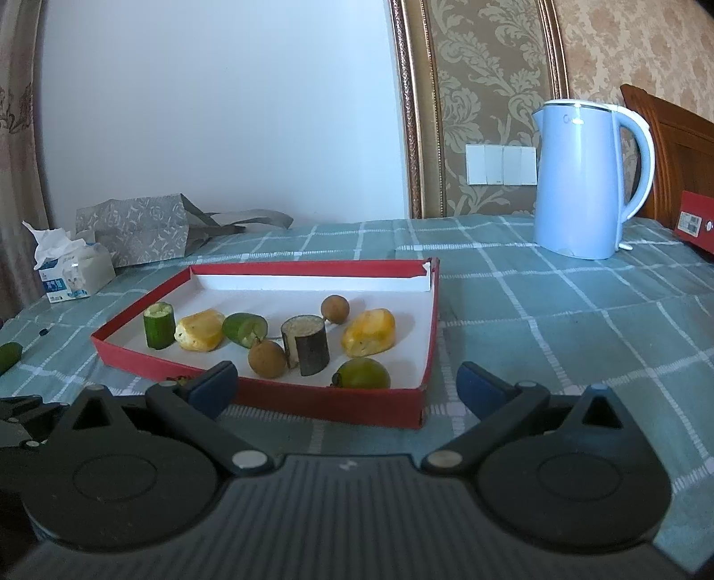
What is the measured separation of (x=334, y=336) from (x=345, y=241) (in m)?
0.281

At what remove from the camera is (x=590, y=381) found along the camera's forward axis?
0.195 m

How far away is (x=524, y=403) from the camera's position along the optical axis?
0.073 meters

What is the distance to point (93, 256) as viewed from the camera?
18.27 inches

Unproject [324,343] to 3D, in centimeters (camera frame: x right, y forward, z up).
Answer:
(-1.7, 25.2, -4.6)

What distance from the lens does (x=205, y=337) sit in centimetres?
28.1

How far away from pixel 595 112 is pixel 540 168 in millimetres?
137

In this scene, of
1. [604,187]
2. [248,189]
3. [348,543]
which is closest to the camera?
[348,543]

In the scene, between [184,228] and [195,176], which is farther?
[195,176]

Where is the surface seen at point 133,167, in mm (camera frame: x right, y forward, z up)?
(-631, 797, 343)

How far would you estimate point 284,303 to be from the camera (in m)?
0.360

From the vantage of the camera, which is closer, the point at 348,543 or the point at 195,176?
the point at 348,543

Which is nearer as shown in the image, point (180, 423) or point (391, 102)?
point (180, 423)

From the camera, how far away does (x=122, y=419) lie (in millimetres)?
61

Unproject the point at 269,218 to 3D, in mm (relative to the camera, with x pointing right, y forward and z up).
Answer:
(-152, 640, 128)

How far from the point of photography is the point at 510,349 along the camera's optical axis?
0.824 feet

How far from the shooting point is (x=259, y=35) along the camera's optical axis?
0.644 m

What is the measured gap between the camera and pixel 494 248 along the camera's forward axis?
18.15 inches

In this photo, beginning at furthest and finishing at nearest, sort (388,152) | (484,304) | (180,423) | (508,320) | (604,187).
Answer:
(388,152)
(604,187)
(484,304)
(508,320)
(180,423)

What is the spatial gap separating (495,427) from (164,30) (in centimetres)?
108.5

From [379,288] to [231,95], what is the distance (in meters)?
0.680

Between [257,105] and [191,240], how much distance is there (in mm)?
402

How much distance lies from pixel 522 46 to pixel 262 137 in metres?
0.672
